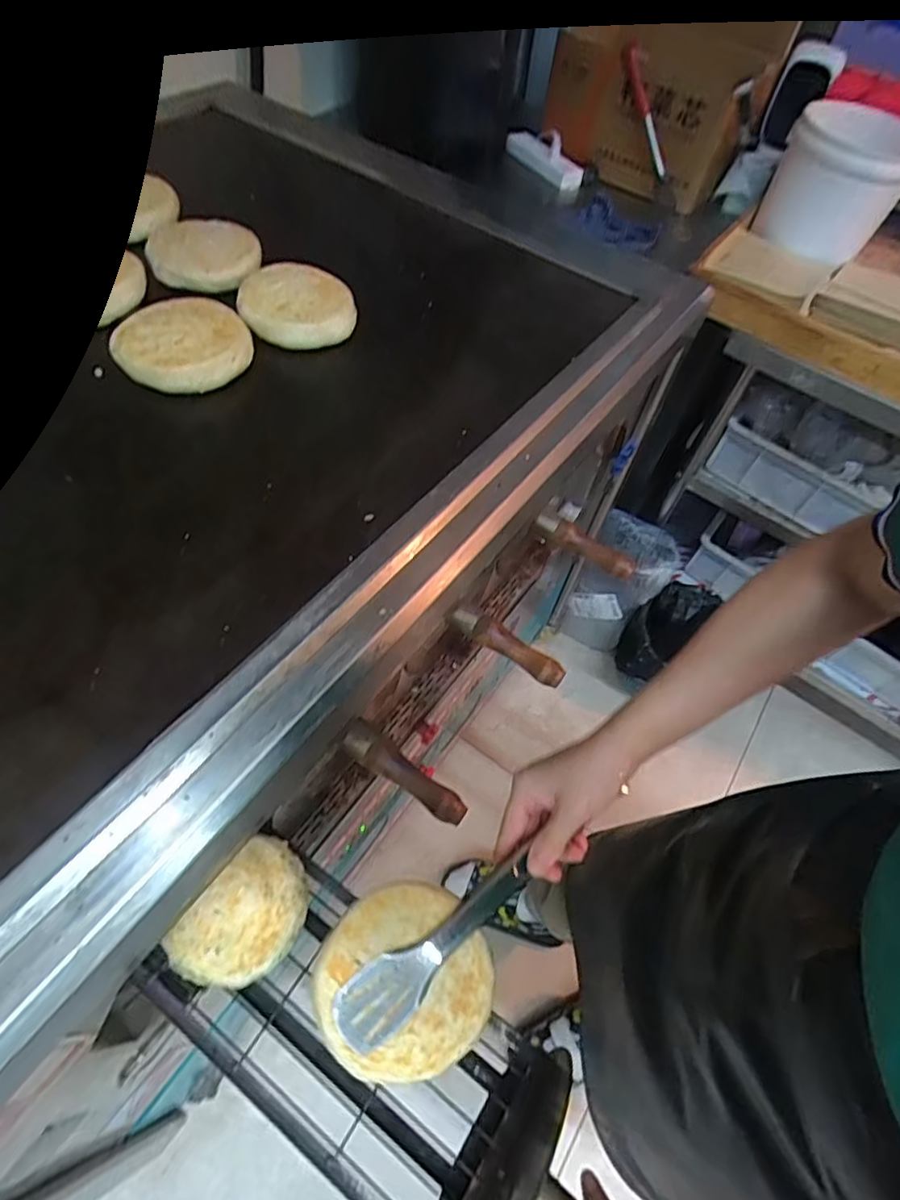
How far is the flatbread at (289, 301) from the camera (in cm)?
63.7
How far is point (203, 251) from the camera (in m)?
0.66
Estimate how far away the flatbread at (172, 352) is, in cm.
58.5
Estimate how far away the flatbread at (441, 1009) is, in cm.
40.0
